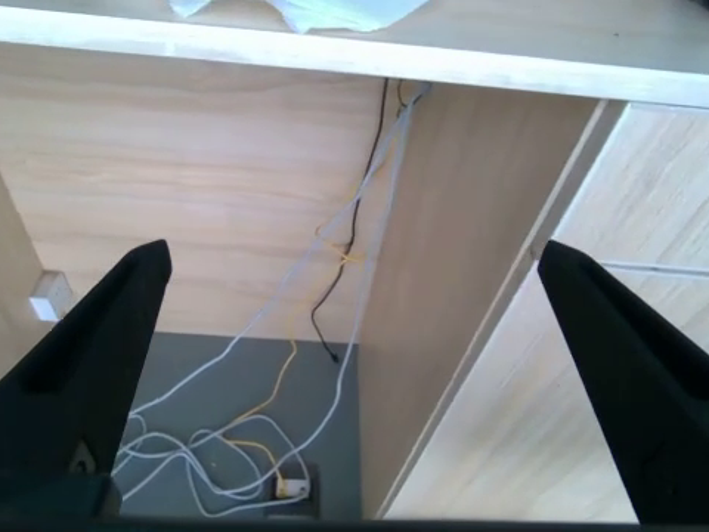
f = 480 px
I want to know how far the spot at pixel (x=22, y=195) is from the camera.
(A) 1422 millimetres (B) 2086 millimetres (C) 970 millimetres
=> (C) 970 millimetres
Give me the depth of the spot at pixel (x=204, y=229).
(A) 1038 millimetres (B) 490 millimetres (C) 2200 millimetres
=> (A) 1038 millimetres
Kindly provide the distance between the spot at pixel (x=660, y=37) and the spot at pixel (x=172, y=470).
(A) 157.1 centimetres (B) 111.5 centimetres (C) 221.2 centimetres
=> (B) 111.5 centimetres
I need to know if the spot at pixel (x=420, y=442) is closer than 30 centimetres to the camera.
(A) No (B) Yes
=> (A) No
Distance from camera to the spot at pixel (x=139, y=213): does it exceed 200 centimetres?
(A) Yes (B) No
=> (B) No
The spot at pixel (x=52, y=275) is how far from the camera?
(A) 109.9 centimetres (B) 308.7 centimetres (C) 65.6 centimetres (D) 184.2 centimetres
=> (A) 109.9 centimetres
